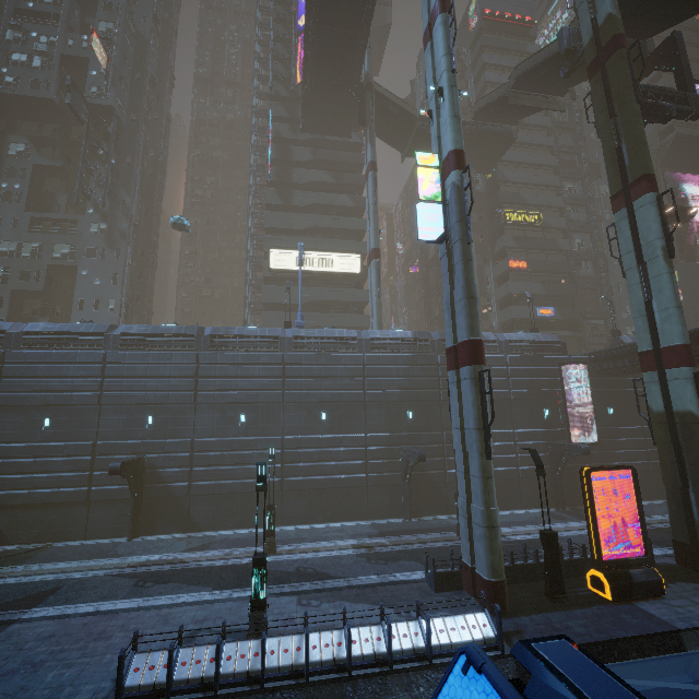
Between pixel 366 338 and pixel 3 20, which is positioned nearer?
pixel 366 338

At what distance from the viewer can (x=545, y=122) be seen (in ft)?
155

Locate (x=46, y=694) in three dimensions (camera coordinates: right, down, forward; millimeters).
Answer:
(-8150, 9266, 9398)

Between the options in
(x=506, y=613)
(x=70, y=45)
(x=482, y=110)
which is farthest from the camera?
(x=70, y=45)

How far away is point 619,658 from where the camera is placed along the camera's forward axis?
10930mm

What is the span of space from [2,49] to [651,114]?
202 ft

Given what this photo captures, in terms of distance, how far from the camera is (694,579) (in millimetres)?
15070

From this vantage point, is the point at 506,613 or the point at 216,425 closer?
the point at 506,613

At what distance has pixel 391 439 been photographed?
2589cm

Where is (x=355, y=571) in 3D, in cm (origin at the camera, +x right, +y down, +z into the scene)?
(28, 1048, 1648)

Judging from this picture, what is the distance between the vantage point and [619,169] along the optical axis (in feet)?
63.4

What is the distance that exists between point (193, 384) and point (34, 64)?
44143 millimetres

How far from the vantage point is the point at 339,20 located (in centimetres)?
3052

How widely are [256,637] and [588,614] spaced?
11.7m

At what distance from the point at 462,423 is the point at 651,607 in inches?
364

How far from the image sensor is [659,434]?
17.2 metres

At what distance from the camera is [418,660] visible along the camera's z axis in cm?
1030

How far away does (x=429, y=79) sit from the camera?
739 inches

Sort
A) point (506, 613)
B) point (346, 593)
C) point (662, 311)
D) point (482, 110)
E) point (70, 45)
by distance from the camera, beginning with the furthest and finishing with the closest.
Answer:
point (70, 45) → point (482, 110) → point (662, 311) → point (346, 593) → point (506, 613)

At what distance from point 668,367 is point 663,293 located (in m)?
3.63

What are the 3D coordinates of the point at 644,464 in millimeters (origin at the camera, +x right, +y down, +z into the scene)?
(24461, 9540, 28938)

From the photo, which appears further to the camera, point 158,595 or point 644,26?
point 644,26

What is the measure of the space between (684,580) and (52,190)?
62.4 metres
